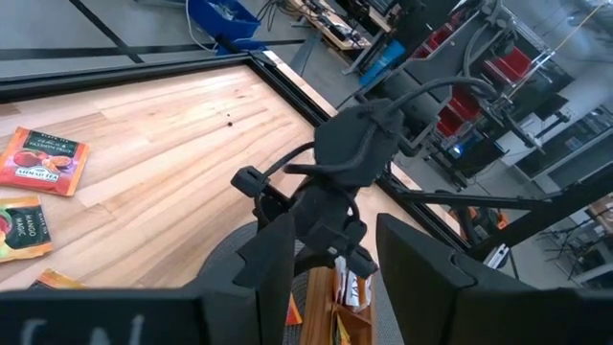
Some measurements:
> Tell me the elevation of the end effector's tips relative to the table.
about 0.261 metres
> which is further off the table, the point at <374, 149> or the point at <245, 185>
the point at <374, 149>
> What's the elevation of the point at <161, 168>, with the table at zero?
about 0.000 metres
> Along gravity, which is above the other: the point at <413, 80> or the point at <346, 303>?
the point at <413, 80>
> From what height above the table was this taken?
about 0.327 metres
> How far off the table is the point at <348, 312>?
about 0.051 metres
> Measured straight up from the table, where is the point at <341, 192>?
about 0.177 metres
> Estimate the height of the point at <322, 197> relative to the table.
about 0.165 metres
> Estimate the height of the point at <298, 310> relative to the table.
about 0.000 metres
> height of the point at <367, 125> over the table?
about 0.241 metres
